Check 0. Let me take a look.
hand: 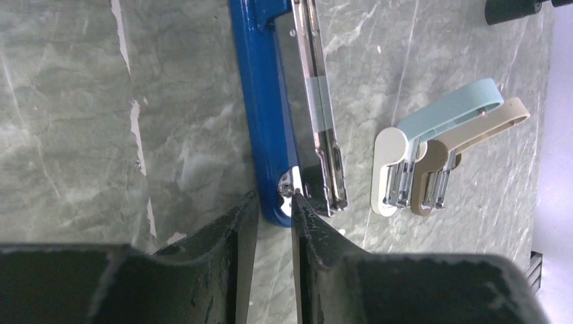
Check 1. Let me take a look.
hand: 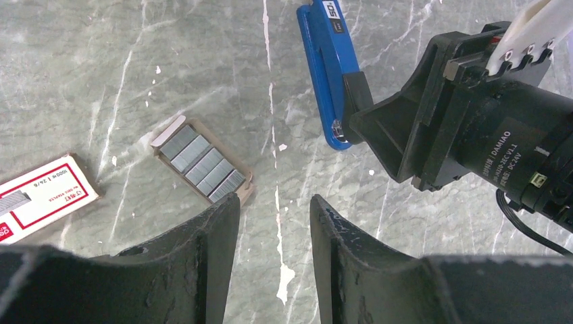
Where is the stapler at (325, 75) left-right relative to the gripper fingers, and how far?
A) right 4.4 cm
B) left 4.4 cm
A

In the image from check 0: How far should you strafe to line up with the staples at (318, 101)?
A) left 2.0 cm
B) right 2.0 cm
B

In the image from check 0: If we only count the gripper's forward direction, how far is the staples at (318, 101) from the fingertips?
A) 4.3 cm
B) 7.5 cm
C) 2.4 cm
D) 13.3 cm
C

